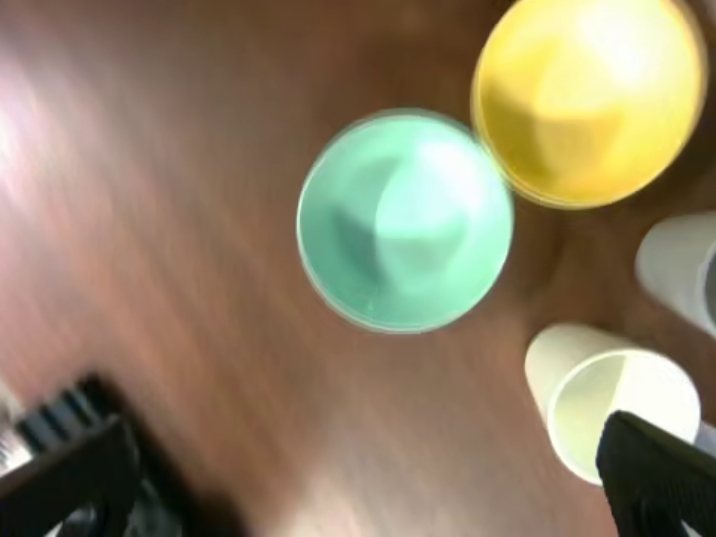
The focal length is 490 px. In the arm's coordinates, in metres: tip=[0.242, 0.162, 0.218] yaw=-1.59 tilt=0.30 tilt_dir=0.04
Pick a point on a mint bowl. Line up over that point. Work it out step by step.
Mint bowl: at (406, 220)
Spot straight below the gripper: (380, 267)
Error right in the picture ≈ 0.016 m
Error up in the picture ≈ 0.031 m
Picture right, in the arm's axes = (cos(yaw), sin(yaw)) = (cos(-1.59), sin(-1.59)) = (-0.019, -1.000)
Picture up, in the arm's axes = (-sin(yaw), cos(yaw)) = (1.000, -0.019)
Move = error right * picture right + error up * picture up = 0.016 * (-0.019, -1.000) + 0.031 * (1.000, -0.019) = (0.031, -0.017) m
Target = tip + move = (0.242, 0.162) + (0.031, -0.017) = (0.273, 0.145) m
Distance to move = sqrt(0.031^2 + (-0.017)^2) = 0.035 m
Lined up before the move (within 0.02 m)? 0.035 >= 0.02, so no
